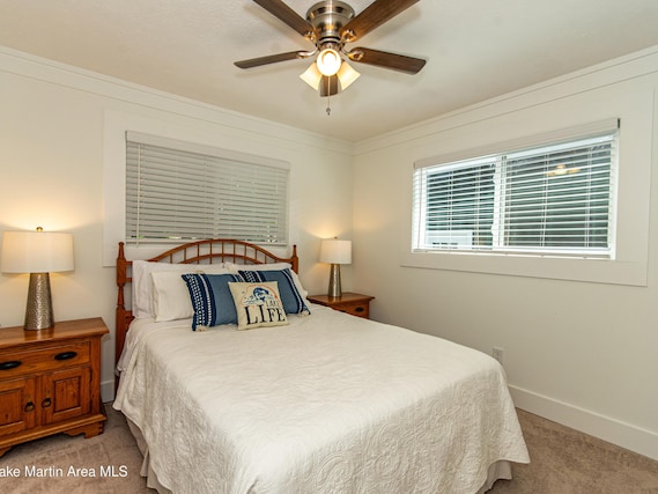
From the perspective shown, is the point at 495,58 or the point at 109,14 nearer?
the point at 109,14

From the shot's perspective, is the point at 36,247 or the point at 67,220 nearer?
the point at 36,247

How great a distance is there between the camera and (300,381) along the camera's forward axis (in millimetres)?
1457

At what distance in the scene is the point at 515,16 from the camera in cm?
184

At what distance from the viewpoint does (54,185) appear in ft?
7.66

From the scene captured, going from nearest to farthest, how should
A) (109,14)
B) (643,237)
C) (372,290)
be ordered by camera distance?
(109,14) < (643,237) < (372,290)

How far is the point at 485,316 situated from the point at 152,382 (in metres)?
2.55

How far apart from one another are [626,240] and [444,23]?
177 centimetres

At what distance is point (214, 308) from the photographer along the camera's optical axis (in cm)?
226

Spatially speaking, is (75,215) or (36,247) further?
(75,215)

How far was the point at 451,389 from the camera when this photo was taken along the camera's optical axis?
1524mm

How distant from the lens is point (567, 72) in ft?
8.05

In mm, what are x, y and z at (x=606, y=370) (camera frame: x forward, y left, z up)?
(2354, -1846, -827)

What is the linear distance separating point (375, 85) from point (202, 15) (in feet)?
4.24

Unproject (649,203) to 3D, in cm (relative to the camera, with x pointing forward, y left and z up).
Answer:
(219, -197, 27)

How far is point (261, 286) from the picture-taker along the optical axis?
2.48m

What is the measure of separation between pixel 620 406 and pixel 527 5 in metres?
2.48

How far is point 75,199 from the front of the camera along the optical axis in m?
2.41

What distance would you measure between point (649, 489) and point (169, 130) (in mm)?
3890

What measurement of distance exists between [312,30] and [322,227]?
2430mm

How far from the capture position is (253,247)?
129 inches

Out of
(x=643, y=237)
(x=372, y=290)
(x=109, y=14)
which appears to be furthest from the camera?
(x=372, y=290)

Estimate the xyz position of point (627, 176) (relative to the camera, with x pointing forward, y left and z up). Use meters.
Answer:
(2.26, -1.90, 0.45)
